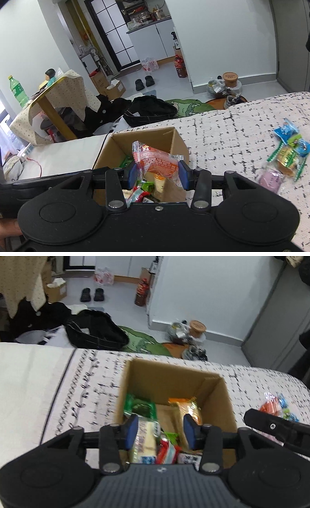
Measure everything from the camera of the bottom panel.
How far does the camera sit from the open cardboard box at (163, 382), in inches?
That's 10.8 inches.
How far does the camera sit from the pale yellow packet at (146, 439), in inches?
That's 8.7 inches.
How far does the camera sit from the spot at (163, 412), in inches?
That's 11.9 inches.
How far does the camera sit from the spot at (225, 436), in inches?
That's 3.7 inches.
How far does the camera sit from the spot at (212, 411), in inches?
That's 10.8 inches.
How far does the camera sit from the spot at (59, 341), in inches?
That's 32.1 inches.
